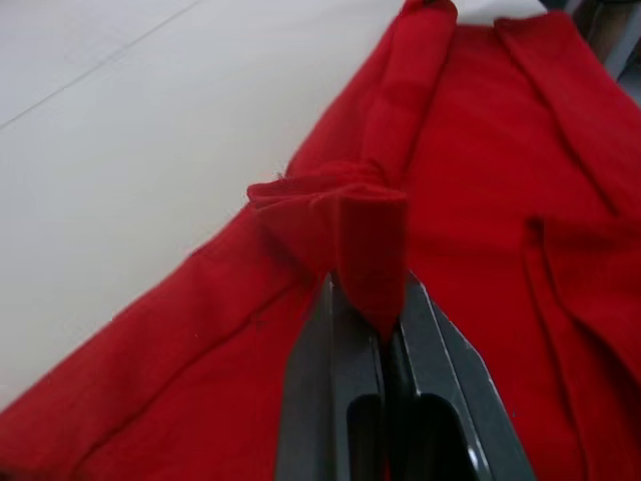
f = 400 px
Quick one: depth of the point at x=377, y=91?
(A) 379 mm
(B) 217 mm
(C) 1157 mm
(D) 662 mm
B
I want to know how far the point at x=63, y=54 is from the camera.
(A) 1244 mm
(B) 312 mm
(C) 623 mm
B
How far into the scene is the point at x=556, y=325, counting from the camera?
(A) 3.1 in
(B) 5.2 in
B
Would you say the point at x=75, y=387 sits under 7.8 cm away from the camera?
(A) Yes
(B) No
B
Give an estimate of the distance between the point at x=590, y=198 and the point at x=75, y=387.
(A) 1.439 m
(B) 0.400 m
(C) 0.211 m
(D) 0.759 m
C
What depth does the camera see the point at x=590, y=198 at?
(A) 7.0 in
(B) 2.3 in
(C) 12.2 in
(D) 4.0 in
A
